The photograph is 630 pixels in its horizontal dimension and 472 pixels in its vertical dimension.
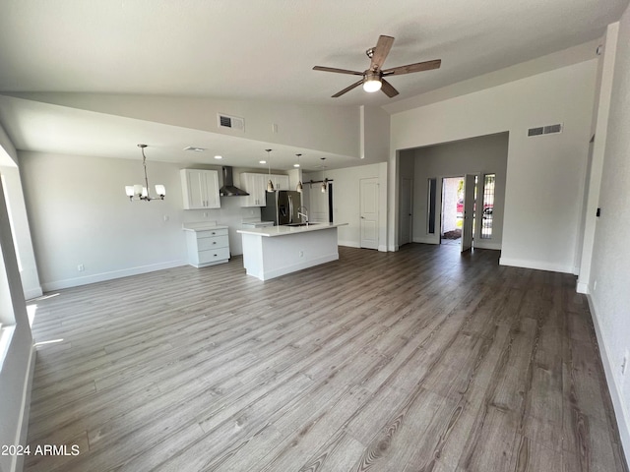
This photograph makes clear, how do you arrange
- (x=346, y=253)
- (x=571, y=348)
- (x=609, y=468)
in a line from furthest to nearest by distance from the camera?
1. (x=346, y=253)
2. (x=571, y=348)
3. (x=609, y=468)

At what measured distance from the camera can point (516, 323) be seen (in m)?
2.94

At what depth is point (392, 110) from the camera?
6391 millimetres

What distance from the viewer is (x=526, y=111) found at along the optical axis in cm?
481

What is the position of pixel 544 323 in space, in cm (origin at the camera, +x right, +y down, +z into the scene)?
(263, 100, 292)

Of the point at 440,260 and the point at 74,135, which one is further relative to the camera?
the point at 440,260

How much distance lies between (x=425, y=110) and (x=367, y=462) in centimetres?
667

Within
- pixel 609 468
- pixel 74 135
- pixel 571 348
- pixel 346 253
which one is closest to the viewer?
pixel 609 468

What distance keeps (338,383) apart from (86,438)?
1.73 meters

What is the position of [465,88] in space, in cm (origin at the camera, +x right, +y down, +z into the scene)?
(301, -297, 512)

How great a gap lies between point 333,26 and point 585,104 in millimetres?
4781

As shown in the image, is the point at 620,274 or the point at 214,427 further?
the point at 620,274

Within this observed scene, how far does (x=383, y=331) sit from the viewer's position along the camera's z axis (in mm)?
2838

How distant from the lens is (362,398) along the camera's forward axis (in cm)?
190

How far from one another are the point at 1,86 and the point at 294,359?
11.5 ft

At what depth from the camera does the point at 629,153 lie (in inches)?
83.0

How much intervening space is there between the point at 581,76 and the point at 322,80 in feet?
14.5

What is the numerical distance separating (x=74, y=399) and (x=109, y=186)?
4.59 metres

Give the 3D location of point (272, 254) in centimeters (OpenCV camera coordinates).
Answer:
(-83, 35, 496)

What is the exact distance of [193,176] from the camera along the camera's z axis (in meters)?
6.06

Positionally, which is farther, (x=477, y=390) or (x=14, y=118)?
(x=14, y=118)

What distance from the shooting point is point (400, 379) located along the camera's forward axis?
82.3 inches

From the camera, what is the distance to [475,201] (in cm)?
712
